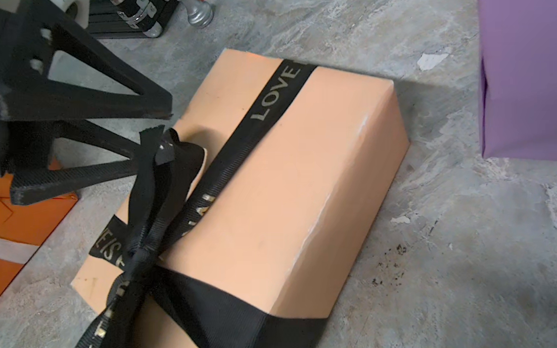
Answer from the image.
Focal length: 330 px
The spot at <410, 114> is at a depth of 217 millimetres.
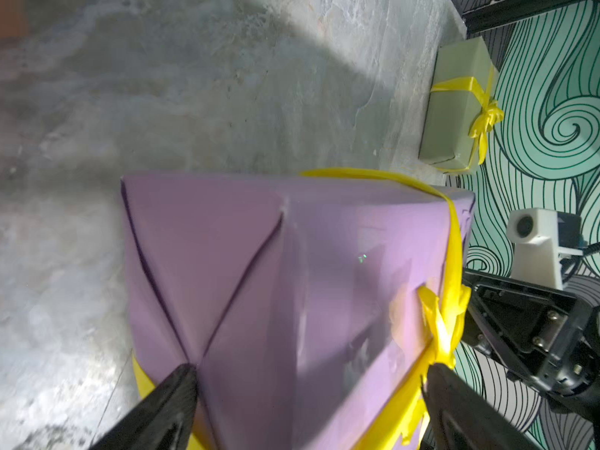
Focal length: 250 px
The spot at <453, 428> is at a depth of 75 millimetres.
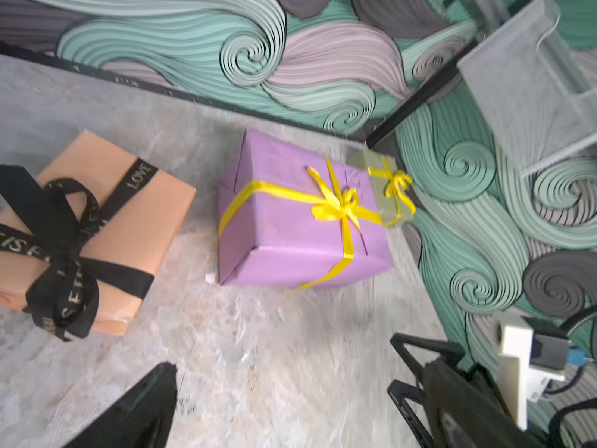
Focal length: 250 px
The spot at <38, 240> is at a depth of 219 millimetres.
